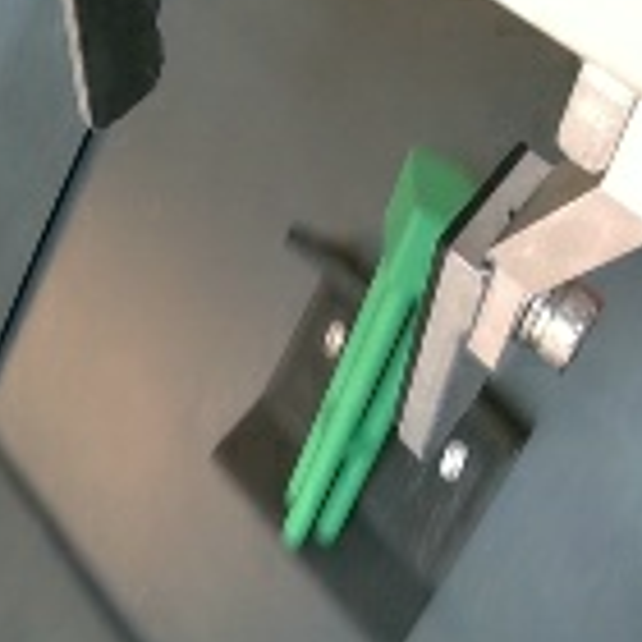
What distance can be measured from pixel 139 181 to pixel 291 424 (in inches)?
5.88

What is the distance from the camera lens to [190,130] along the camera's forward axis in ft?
1.388

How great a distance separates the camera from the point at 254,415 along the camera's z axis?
391mm

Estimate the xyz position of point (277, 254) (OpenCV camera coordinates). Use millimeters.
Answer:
(-25, -28, 404)

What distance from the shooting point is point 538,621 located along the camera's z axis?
1.168 ft

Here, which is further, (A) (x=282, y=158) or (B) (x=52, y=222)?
(B) (x=52, y=222)

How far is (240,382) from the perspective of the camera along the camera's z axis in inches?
16.13

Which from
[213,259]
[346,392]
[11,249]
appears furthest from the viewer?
[11,249]

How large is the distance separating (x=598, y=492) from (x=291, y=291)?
17.0cm

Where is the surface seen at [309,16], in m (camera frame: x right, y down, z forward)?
(-0.007, -0.125, 0.400)

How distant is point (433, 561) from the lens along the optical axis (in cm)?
36.6

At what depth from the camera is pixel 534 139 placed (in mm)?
361

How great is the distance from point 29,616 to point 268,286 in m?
0.214

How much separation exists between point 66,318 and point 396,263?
0.867ft

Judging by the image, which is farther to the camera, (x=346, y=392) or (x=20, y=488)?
(x=20, y=488)

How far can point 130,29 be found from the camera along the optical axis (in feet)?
0.508

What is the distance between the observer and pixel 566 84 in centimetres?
35.7

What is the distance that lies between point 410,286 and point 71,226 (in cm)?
26.5

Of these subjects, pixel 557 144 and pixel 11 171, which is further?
pixel 11 171

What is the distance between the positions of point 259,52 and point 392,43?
7.6cm

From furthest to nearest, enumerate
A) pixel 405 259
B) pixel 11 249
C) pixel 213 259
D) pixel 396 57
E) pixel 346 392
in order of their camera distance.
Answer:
pixel 11 249, pixel 213 259, pixel 396 57, pixel 346 392, pixel 405 259

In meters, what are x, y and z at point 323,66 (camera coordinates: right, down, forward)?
(0.000, -0.103, 0.397)

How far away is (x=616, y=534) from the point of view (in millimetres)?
346
